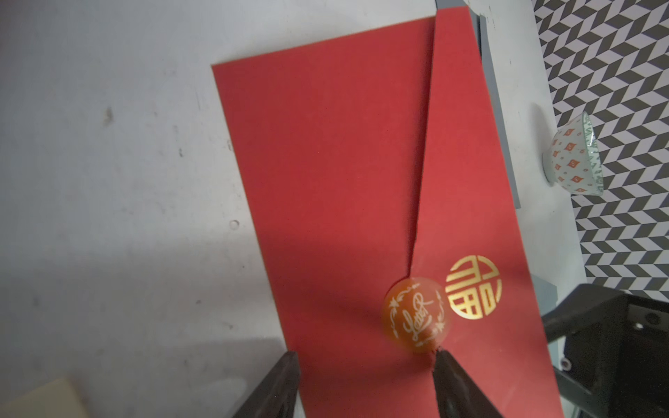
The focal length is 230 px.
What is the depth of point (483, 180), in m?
0.105
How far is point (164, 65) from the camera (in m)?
0.088
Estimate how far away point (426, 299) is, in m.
0.100
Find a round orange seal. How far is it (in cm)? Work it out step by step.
Position in the image: (416, 321)
Endpoints: (382, 318), (449, 312)
Span in pixels = sqrt((449 - 382)^2 + (318 - 312)^2) = 67 px
Physical span: about 2.9 cm
Depth = focal length * physical span / span in pixels = 230 * 2.9 / 67 = 10.0 cm
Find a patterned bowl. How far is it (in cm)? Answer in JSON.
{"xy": [572, 164], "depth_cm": 32.8}
